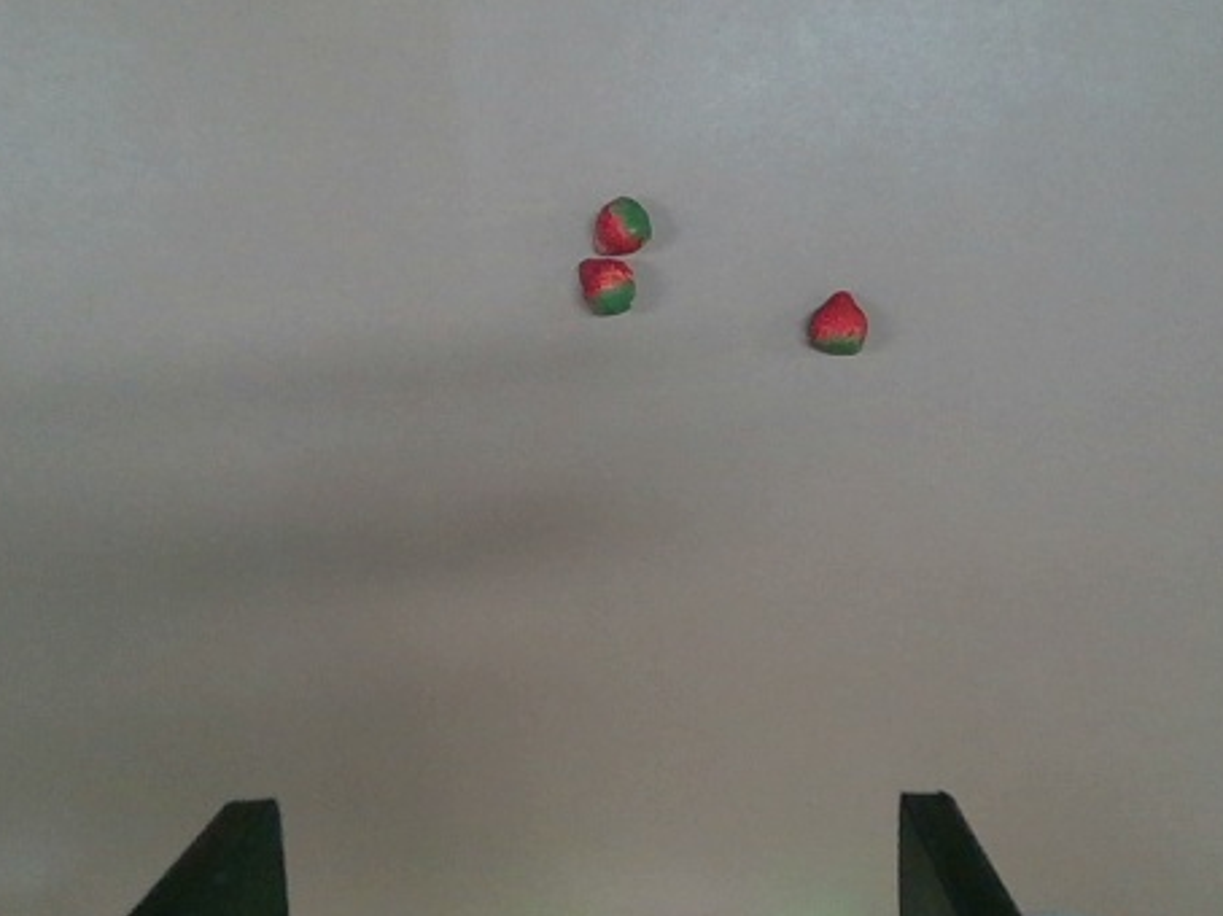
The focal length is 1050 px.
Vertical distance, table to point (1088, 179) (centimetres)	0.0
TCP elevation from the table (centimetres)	48.6
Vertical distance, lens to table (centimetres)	62.9
